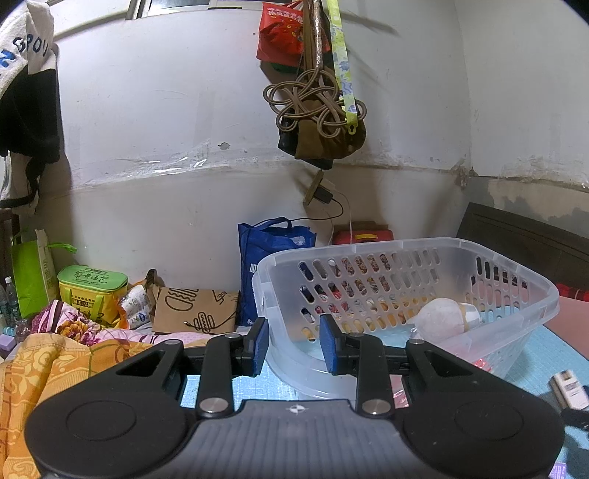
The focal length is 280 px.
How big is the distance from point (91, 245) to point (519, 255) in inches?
67.75

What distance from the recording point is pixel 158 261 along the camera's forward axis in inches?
37.20

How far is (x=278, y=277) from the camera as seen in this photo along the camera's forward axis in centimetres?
27.4

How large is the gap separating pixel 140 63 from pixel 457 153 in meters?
1.458

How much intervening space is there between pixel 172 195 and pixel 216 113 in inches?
13.01

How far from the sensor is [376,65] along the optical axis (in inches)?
35.58

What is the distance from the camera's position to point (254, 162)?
36.66 inches

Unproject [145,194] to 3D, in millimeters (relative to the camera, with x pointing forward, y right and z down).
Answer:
(861, -534, -245)

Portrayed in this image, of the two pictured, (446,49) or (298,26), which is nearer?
(298,26)

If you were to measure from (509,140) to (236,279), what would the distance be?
1376mm

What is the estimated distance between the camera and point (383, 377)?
7.4 centimetres

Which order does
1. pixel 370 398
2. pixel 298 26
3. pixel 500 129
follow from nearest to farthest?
pixel 370 398 < pixel 298 26 < pixel 500 129

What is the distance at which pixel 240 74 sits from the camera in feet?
2.650

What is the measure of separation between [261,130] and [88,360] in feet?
2.995

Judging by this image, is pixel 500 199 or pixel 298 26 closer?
pixel 298 26

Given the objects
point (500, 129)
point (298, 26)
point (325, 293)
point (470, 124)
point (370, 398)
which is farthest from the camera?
point (470, 124)

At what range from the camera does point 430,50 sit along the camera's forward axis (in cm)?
91.5

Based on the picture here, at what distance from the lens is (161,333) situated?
850 mm

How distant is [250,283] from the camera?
96.1 centimetres

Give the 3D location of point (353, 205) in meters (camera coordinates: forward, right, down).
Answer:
(1.083, 0.236, -0.230)

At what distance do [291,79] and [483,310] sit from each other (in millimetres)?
954

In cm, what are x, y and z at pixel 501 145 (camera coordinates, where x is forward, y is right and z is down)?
(93.5, 97.7, -55.2)

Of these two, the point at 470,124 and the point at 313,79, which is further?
the point at 470,124
